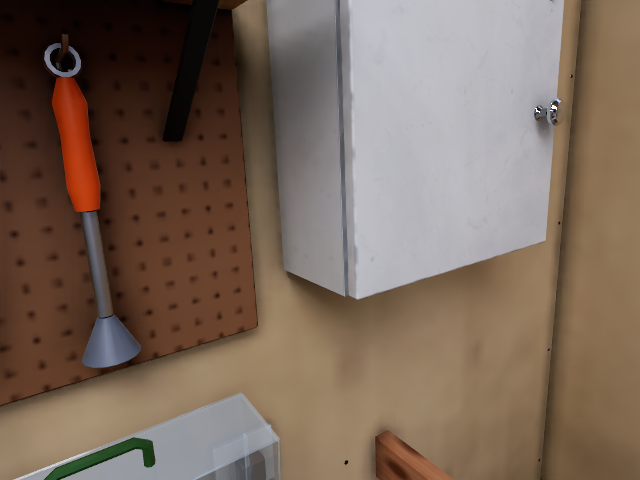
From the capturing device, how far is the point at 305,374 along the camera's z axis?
62.7 cm

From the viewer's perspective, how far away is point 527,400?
101.2 centimetres

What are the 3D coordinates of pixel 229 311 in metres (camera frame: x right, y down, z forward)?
(-0.107, 0.084, 0.522)

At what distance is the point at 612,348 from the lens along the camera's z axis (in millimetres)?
925

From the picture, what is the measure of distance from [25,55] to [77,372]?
294 millimetres

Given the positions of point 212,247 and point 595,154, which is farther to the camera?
point 595,154

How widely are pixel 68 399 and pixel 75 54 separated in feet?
1.096

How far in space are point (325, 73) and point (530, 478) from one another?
3.671ft

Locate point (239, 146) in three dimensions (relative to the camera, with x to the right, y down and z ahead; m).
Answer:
(-0.090, -0.105, 0.494)

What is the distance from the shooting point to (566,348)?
3.306 feet

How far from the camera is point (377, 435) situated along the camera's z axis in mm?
734

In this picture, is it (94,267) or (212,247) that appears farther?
(212,247)

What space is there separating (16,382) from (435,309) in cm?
60.0

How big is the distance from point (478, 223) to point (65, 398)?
502 mm

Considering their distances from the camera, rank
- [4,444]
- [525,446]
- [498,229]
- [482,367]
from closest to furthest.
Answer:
1. [4,444]
2. [498,229]
3. [482,367]
4. [525,446]

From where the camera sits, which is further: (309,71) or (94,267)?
(309,71)

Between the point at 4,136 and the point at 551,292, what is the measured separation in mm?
1019

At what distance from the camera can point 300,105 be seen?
0.480m

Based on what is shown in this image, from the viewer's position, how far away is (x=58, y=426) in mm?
454

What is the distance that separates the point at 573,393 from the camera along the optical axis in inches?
39.84

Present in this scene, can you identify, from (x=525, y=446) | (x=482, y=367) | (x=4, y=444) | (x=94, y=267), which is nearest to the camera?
(x=94, y=267)

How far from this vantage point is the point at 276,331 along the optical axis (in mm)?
587

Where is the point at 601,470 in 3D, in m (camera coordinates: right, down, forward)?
(0.629, 0.515, 0.988)
